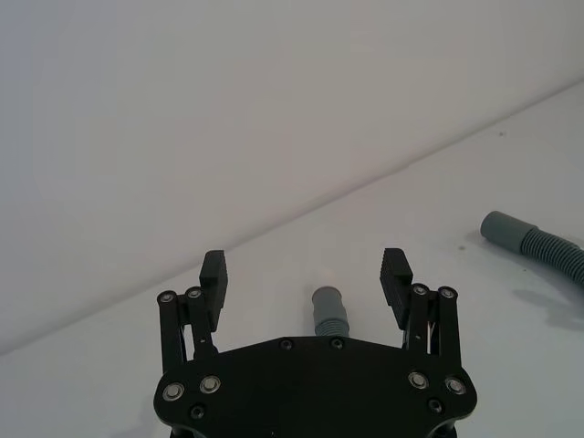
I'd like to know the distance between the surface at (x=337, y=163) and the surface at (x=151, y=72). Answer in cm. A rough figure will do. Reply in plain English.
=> That's roughly 24 centimeters.
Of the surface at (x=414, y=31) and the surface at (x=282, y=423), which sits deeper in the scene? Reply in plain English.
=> The surface at (x=414, y=31) is the more distant one.
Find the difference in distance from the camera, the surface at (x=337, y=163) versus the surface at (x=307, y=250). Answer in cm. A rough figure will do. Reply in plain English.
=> The gap is 7 centimeters.
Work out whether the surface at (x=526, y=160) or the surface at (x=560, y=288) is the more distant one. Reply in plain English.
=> Looks like the surface at (x=526, y=160).
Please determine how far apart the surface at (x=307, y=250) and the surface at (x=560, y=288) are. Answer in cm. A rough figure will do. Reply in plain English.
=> It's about 24 centimeters.
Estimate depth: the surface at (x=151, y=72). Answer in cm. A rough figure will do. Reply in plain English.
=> About 30 centimeters.
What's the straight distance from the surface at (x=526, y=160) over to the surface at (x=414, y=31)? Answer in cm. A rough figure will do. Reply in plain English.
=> approx 25 centimeters
